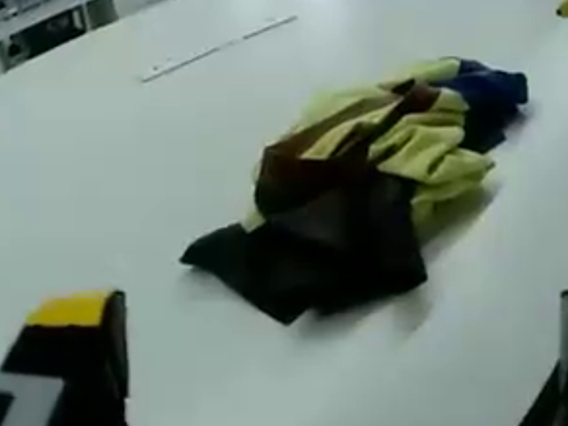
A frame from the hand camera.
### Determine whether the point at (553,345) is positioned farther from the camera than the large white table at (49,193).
no

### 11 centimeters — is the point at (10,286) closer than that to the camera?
no

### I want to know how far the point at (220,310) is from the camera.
23.6 centimeters from the camera.

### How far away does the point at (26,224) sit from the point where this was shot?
Around 33.8 centimeters.

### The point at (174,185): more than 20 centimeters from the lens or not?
yes

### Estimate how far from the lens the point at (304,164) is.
It's roughly 24.5 centimeters from the lens.

